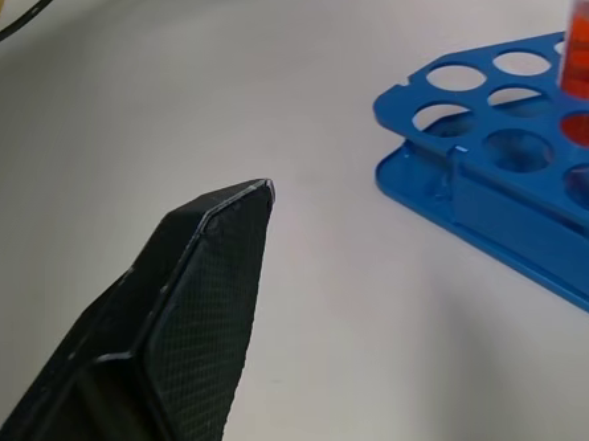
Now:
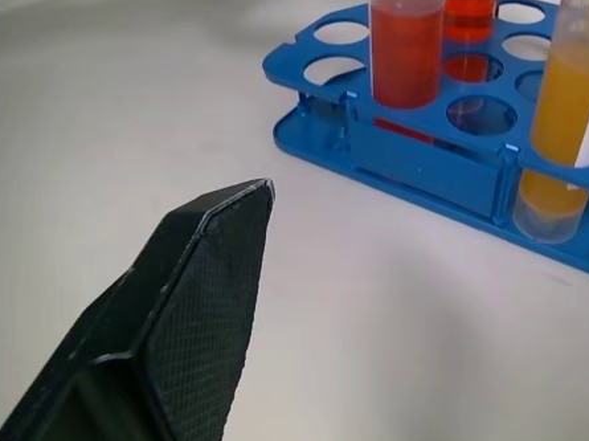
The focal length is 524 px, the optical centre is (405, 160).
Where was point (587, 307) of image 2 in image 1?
out of view
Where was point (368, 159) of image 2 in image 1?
[470, 216]
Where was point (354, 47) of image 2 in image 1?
[466, 94]
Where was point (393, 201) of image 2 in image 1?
[491, 263]
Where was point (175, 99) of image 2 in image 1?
[284, 125]
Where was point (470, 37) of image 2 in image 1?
out of view
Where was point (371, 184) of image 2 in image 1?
[469, 241]
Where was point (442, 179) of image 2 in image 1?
[549, 250]
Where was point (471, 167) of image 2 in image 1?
[584, 245]
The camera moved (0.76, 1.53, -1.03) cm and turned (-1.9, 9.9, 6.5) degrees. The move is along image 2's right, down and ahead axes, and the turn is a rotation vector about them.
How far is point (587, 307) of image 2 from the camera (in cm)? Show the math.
Same point in image 1: out of view, so can't triangulate
Estimated depth ≈ 19.7 cm
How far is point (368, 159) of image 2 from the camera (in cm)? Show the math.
Same point in image 1: (470, 216)
Lens distortion: small
Without the rotation = (470, 216) rotated by (1.9, -9.9, -6.5) degrees = (384, 196)
Parallax in y = 196 − 159 = 37 px
Pixels from centre = 196 − 160 = 36 px
Depth = (focal length × move down − pixels from centre × move ahead) ÷ parallax = (524 × 1.53 − 36 × (-1.03)) ÷ 37 = (801.72 − (-37.08)) ÷ 37 = 838.8 ÷ 37 = 22.7 cm
